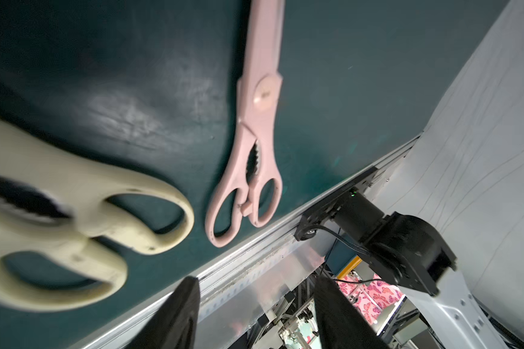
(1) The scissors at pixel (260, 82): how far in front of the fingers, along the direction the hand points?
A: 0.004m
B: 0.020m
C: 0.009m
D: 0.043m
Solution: D: 0.043m
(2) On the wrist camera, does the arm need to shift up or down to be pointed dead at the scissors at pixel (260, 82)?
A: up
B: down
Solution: A: up
